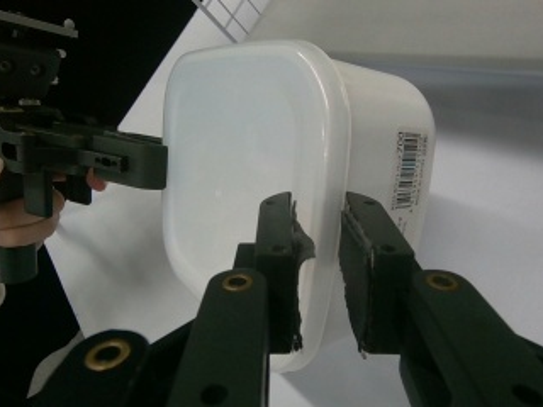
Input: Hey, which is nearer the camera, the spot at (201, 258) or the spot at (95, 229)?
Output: the spot at (201, 258)
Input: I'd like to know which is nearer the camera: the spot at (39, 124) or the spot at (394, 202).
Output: the spot at (394, 202)
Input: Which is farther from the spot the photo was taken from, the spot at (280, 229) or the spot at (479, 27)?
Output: the spot at (479, 27)
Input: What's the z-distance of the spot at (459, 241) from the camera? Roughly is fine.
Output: 0.17 meters
